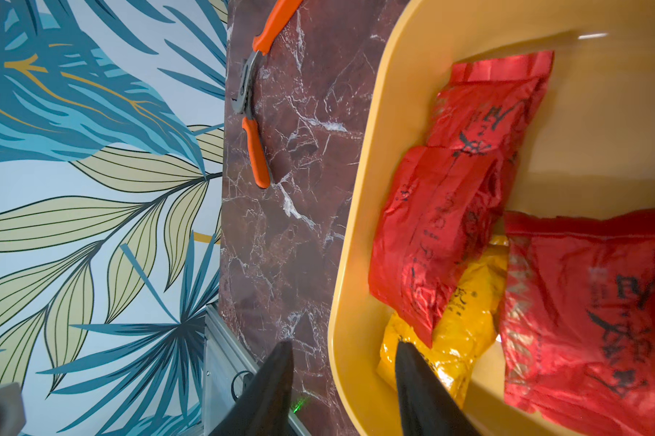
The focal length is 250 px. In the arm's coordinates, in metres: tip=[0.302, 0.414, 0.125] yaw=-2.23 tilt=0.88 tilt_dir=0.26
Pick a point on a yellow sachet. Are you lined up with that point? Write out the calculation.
Yellow sachet: at (464, 325)
Going straight down, the gripper lands at: (415, 314)
Gap right in the picture ≈ 0.019 m
Gap up in the picture ≈ -0.005 m
Picture right, in the arm's axes = (cos(yaw), sin(yaw)) = (cos(-2.23), sin(-2.23)) = (-0.612, -0.790)
Picture up, in the arm's axes = (-sin(yaw), cos(yaw)) = (0.790, -0.612)
Move = gap right × picture right + gap up × picture up = 0.019 × (-0.612, -0.790) + (-0.005) × (0.790, -0.612) = (-0.016, -0.012) m
Target = tip + move = (0.302, 0.414) + (-0.016, -0.012) = (0.286, 0.402) m
Length of the move = √((-0.016)² + (-0.012)²) = 0.02000 m
Lined up (within 0.02 m)? 0.02000 ≥ 0.02, so no
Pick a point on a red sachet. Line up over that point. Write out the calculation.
Red sachet: at (433, 227)
Going straight down, the gripper lands at: (415, 314)
Gap right in the picture ≈ 0.013 m
Gap up in the picture ≈ 0.045 m
Picture right, in the arm's axes = (cos(yaw), sin(yaw)) = (cos(-2.23), sin(-2.23)) = (-0.612, -0.790)
Picture up, in the arm's axes = (-sin(yaw), cos(yaw)) = (0.790, -0.612)
Move = gap right × picture right + gap up × picture up = 0.013 × (-0.612, -0.790) + 0.045 × (0.790, -0.612) = (0.028, -0.038) m
Target = tip + move = (0.302, 0.414) + (0.028, -0.038) = (0.330, 0.376) m
Length of the move = √(0.028² + (-0.038)²) = 0.047 m
Already lined up (within 0.02 m)? 0.047 ≥ 0.02, so no
